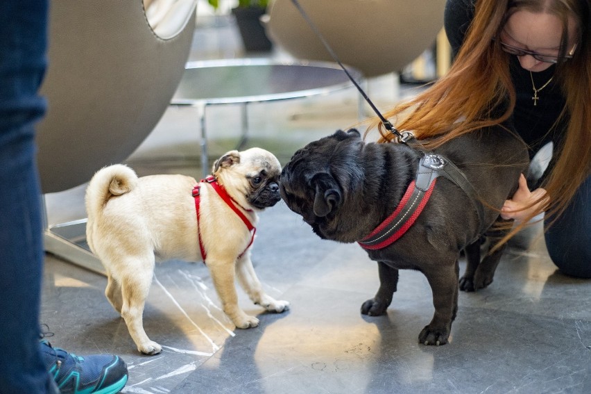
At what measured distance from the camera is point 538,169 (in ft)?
8.14

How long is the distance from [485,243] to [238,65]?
2380 mm

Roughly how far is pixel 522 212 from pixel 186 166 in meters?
2.16

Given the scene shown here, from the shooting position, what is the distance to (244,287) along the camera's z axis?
202cm

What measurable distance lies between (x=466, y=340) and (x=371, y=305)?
12.2 inches

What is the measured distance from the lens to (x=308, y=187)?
62.1 inches

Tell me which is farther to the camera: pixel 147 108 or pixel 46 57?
pixel 147 108

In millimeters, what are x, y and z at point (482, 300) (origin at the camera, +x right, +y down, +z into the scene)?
(613, 339, 2045)

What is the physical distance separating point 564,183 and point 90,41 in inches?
61.2

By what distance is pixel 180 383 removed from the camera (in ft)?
5.41

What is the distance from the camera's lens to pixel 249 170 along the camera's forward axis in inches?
73.1

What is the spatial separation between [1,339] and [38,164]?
4.30 ft

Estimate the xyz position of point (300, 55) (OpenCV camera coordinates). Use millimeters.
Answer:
(36, -987, 4352)

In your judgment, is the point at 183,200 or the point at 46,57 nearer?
the point at 46,57

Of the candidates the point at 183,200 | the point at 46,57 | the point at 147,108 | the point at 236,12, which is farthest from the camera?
the point at 236,12

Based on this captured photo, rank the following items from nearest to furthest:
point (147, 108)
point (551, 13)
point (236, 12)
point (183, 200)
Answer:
point (551, 13)
point (183, 200)
point (147, 108)
point (236, 12)

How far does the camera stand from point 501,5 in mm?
1627

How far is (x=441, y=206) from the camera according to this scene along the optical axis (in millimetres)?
1647

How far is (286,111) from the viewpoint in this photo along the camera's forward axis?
4.98m

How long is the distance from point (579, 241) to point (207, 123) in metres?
3.04

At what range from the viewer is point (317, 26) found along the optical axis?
3.99 metres

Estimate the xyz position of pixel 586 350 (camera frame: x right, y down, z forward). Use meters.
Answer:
(0.80, 0.42, 1.71)

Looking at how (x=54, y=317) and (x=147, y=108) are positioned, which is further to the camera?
(x=147, y=108)
